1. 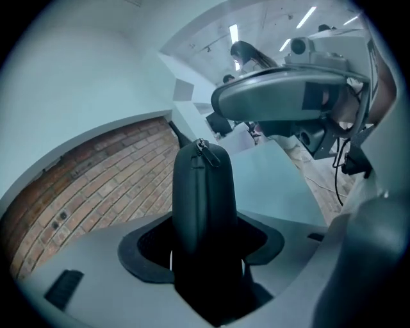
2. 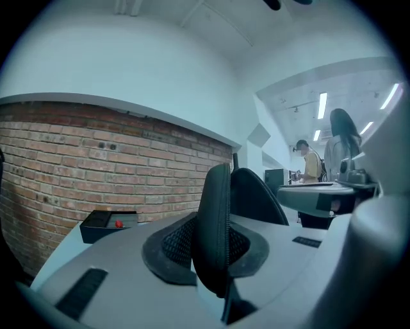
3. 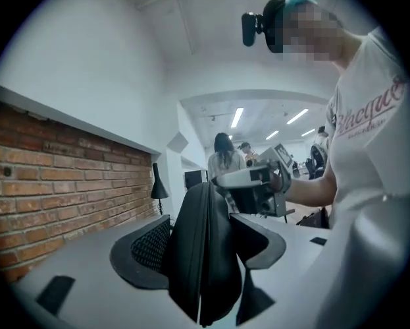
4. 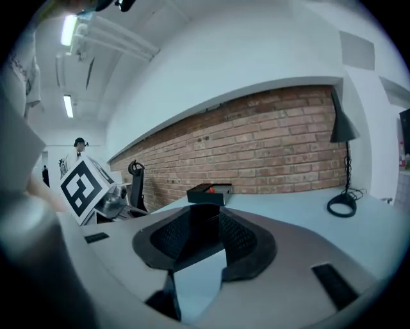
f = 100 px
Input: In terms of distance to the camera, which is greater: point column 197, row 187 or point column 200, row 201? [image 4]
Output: point column 197, row 187
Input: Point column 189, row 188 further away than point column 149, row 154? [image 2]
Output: yes
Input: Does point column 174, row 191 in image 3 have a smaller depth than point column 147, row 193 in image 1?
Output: no
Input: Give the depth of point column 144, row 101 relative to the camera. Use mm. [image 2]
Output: 435 mm
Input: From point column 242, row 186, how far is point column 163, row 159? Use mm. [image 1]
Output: 634 mm
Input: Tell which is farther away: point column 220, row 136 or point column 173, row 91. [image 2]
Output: point column 220, row 136
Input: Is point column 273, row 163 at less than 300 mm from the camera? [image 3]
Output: yes
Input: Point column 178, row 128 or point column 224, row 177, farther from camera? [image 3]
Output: point column 178, row 128
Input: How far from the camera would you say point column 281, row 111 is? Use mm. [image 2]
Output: 2234 mm
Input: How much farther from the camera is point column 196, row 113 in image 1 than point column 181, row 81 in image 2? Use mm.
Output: 547 mm
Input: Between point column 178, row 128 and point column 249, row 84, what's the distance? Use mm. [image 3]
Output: 1114 mm
